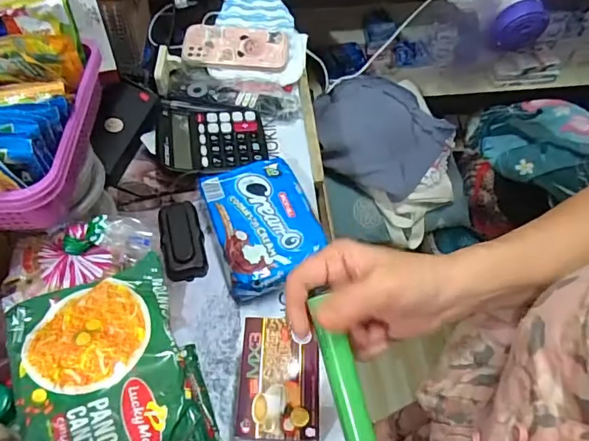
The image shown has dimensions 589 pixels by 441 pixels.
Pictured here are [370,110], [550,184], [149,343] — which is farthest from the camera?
[370,110]

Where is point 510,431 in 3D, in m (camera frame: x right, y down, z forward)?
(0.120, 0.118, 0.269)

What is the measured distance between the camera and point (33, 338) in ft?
1.091

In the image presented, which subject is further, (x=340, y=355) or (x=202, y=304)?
(x=202, y=304)

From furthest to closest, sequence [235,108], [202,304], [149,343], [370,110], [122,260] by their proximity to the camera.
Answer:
[370,110] > [235,108] > [202,304] > [122,260] > [149,343]

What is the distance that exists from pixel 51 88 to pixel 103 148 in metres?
0.254

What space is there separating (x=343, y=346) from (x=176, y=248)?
12.96 inches

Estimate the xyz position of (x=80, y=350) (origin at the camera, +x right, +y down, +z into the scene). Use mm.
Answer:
(-151, 92, 326)

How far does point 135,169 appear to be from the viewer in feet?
2.186

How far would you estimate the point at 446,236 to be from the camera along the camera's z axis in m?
1.169

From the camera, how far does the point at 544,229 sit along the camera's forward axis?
347 millimetres

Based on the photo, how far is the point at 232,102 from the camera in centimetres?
72.3

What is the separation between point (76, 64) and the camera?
0.441 m

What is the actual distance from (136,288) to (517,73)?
1144 millimetres

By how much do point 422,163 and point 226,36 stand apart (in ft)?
1.572

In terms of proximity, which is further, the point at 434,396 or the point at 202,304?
the point at 202,304

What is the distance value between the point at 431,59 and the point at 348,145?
1.487ft

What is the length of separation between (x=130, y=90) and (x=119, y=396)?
0.509m

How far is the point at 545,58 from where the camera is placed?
118.5 cm

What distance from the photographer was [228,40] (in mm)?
763

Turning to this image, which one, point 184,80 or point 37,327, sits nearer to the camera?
point 37,327

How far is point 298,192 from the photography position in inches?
23.64

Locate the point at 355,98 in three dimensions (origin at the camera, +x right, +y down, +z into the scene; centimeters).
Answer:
(12.6, -25.7, 100.4)
